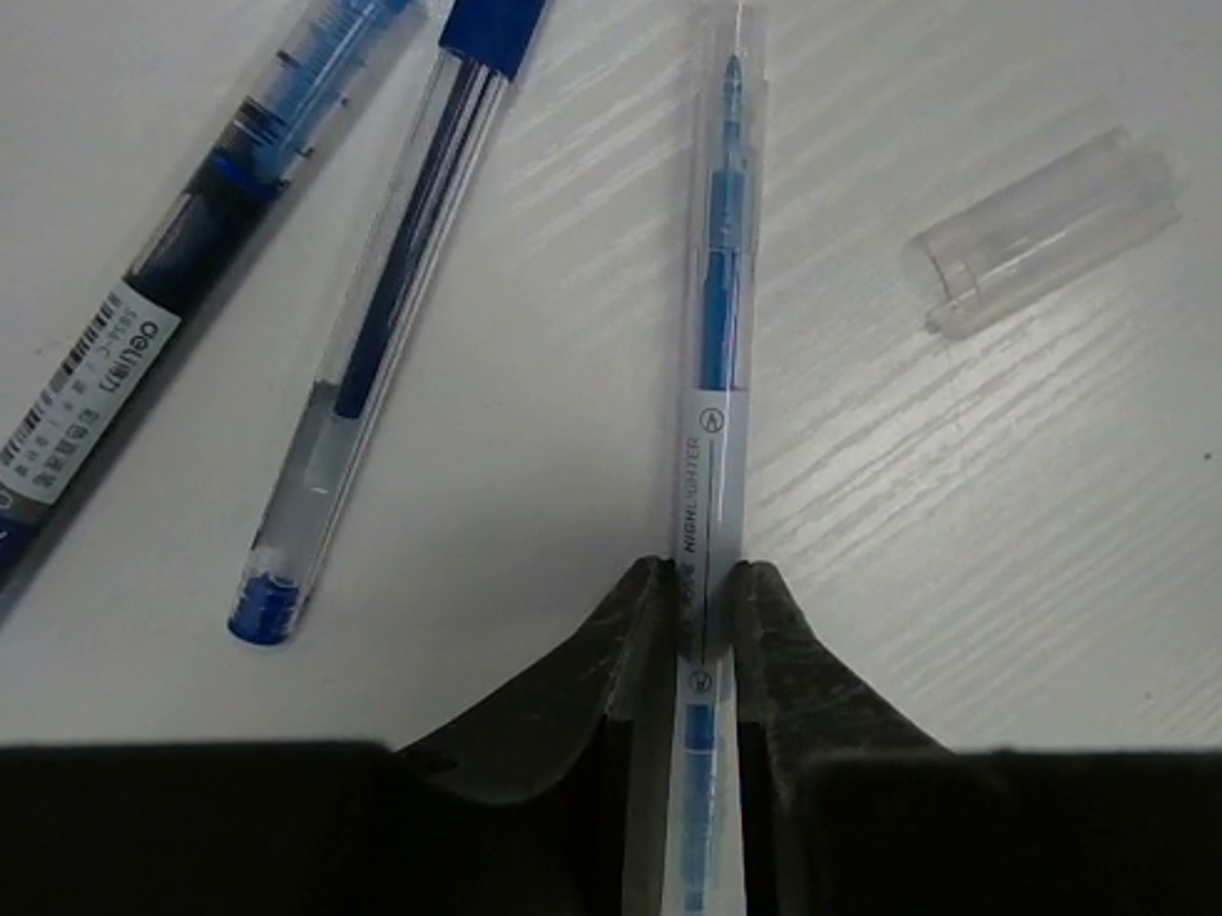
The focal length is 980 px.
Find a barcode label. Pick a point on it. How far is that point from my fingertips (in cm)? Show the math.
Where the fingertips would meet: pixel (705, 578), depth ≈ 14.9 cm
Barcode label: pixel (115, 352), depth ≈ 12.4 cm
Ahead = object depth − fingertip depth = 12.4 − 14.9 = -2.5 cm
Right of the fingertips ≈ -7.5 cm
Down from the fingertips ≈ -3.2 cm
Distance = √(ahead² + right² + down²) = √((-2.5)² + (-7.5)² + (-3.2)²) = 8.5 cm
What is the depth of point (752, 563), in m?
0.14
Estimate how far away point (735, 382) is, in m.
0.14
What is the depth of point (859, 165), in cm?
14.4
